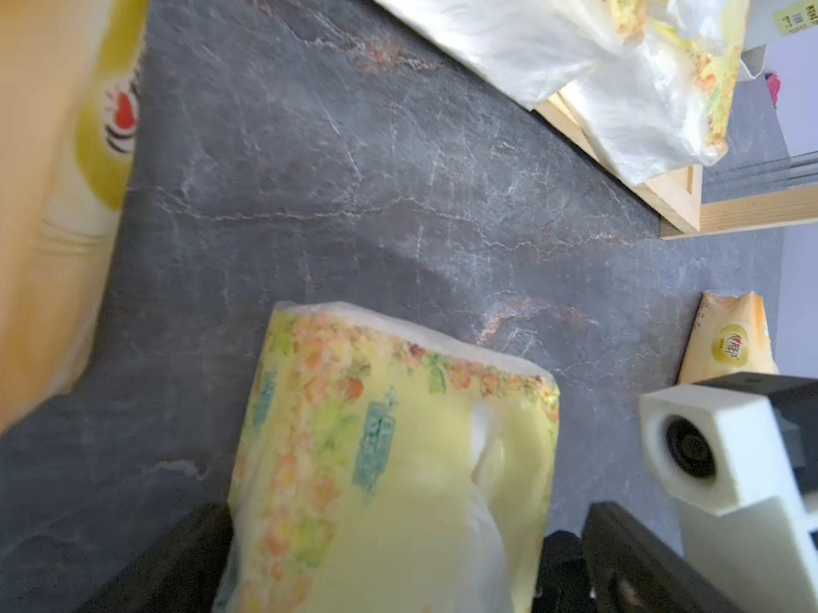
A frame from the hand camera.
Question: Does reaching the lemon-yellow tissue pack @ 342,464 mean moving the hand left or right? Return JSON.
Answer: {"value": "left"}

